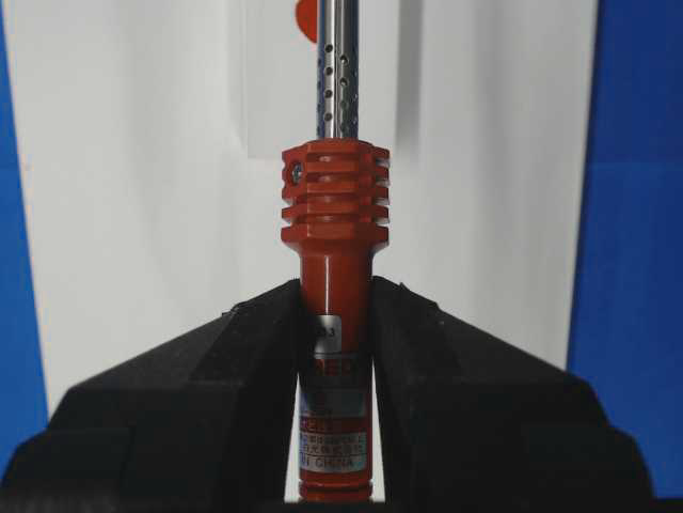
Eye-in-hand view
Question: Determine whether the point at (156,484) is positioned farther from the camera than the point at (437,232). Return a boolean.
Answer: false

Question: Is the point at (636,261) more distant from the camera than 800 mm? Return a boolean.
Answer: false

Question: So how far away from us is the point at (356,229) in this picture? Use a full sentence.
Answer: The distance between the lens and the point at (356,229) is 146 mm.

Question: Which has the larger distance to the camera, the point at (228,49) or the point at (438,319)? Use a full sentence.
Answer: Between the point at (438,319) and the point at (228,49), the one that lies farther from the camera is the point at (228,49).

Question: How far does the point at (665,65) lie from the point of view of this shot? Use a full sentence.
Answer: In camera coordinates, the point at (665,65) has a depth of 302 mm.

